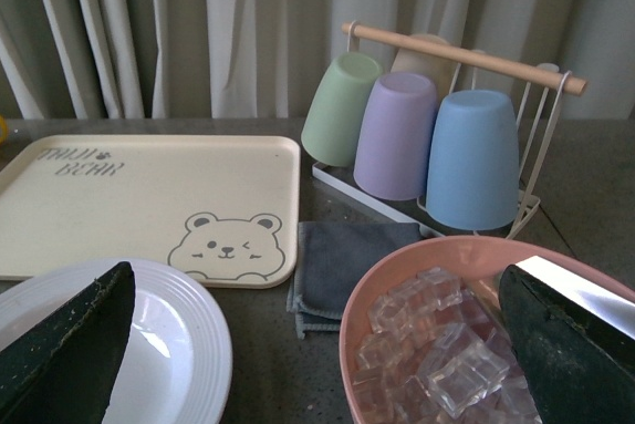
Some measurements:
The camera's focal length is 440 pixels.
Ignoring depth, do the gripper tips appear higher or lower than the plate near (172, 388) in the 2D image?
The gripper tips are higher in the 2D image.
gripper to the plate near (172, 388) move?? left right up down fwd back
To get to the plate near (172, 388): 0.086 m left, 0.217 m down and 0.119 m forward.
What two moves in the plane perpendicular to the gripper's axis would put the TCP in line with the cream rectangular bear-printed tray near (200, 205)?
Aligning the claw with the cream rectangular bear-printed tray near (200, 205) in gripper coordinates takes 0.101 m left and 0.210 m down.
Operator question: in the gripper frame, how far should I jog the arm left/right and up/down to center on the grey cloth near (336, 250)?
The in-plane displacement from the gripper axis to the grey cloth near (336, 250) amounts to 0.044 m right and 0.200 m down.
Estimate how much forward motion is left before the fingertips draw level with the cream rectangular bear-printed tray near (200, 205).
Approx. 0.345 m.
